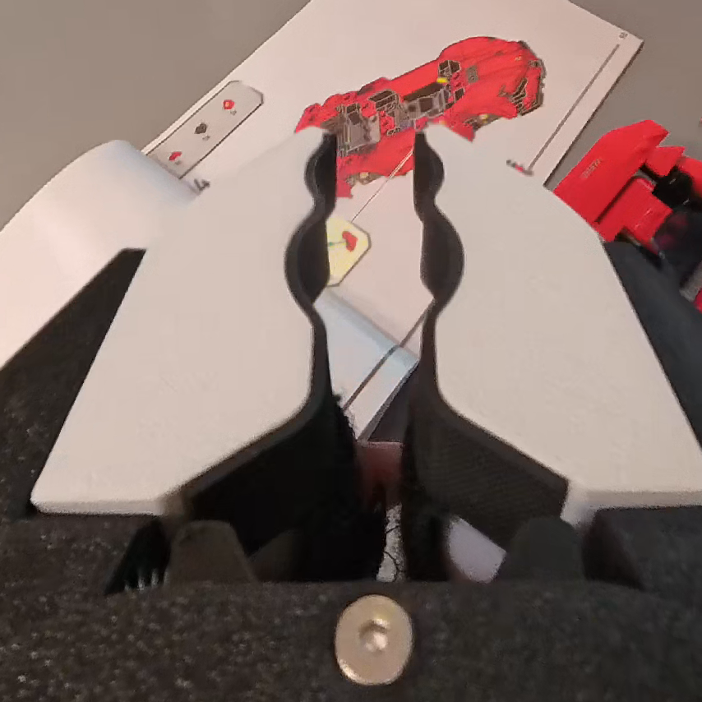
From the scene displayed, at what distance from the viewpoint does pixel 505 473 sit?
72 mm

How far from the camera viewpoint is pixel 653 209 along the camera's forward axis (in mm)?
205

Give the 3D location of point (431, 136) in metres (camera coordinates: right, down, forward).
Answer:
(0.015, -0.039, 0.115)

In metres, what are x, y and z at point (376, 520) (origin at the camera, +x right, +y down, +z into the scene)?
(0.008, 0.044, 0.203)

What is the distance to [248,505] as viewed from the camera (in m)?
0.08

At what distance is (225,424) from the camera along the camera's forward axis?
0.247ft

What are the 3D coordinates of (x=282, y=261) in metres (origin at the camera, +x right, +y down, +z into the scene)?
(-0.009, -0.013, 0.092)

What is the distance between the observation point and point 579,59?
0.26 m

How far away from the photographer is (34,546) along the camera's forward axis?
68 mm

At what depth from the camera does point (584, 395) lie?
7.5 centimetres

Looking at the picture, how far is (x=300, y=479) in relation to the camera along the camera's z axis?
0.260 feet

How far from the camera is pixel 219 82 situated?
0.24 metres
